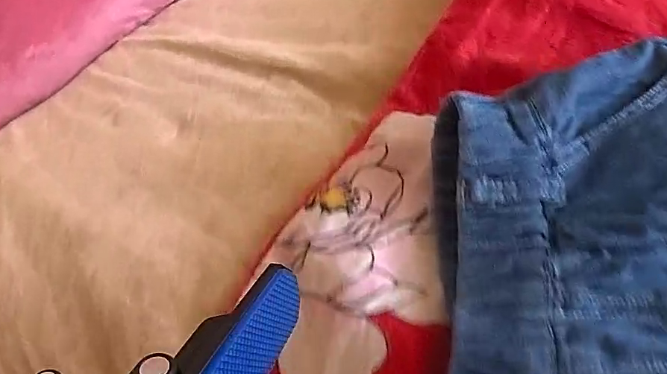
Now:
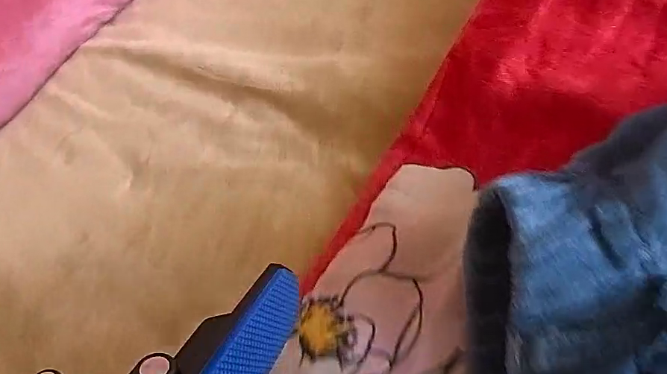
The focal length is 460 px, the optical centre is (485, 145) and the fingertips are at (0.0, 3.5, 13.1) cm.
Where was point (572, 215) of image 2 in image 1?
[495, 108]
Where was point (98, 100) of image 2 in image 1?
[142, 78]
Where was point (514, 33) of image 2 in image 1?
[469, 26]
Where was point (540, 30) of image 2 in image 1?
[487, 24]
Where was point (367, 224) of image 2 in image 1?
[367, 145]
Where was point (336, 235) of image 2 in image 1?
[345, 154]
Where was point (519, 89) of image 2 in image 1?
[472, 60]
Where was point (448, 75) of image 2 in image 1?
[424, 55]
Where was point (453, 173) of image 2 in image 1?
[426, 118]
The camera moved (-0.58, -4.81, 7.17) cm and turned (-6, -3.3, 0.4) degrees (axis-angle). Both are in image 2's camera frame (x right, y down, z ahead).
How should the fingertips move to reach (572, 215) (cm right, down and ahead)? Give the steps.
In image 1: (495, 108)
Lens distortion: small
With the camera's turn undone = (495, 108) rotated by (6, 3.3, -0.4) degrees = (521, 59)
Parallax in y = 59 - 215 = -156 px
Pixels from centre = 59 - 145 = -86 px
Depth = (focal length * move down - pixels from centre * move ahead) / parallax = (460 * (-4.81) - (-86) * 7.17) / (-156) = (-2212.6 - (-616.62)) / (-156) = -1595.98 / (-156) = 10.2 cm
Right of the camera = (x - centre x) * depth / focal length = (572 - 485) * 10.2 / 460 = 1.9 cm
Down from the camera = (y - centre y) * depth / focal length = (215 - 145) * 10.2 / 460 = 1.6 cm
From the fingertips = (right, down, depth) - fingertips = (1.9, 1.6, 10.2) - (0.0, 3.5, 13.1) = (1.9, -1.9, -2.9) cm
Between the fingers? no
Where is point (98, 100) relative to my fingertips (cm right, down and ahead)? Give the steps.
In image 1: (142, 78)
Lens distortion: too large to triangulate
Depth by eye ~ 19.8 cm
Right of the camera ~ -22.8 cm
Down from the camera ~ -2.6 cm
From the fingertips = (right, down, depth) - fingertips = (-22.8, -2.6, 19.8) - (0.0, 3.5, 13.1) = (-22.8, -6.1, 6.7) cm
Between the fingers? no
